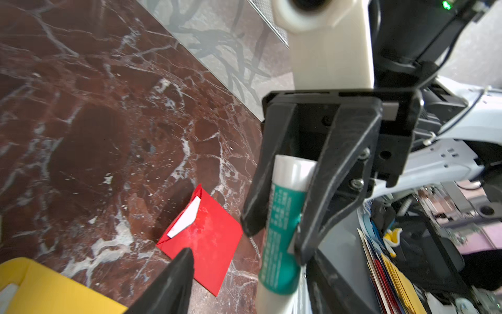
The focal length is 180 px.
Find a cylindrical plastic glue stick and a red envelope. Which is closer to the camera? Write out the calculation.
Cylindrical plastic glue stick: at (293, 169), depth: about 8.7 cm
Red envelope: at (204, 229), depth: about 28.2 cm
Compare the depths: 8.7 < 28.2
Answer: cylindrical plastic glue stick
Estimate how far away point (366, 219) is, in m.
0.72
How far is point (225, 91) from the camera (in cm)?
53.6
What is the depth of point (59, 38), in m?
0.28
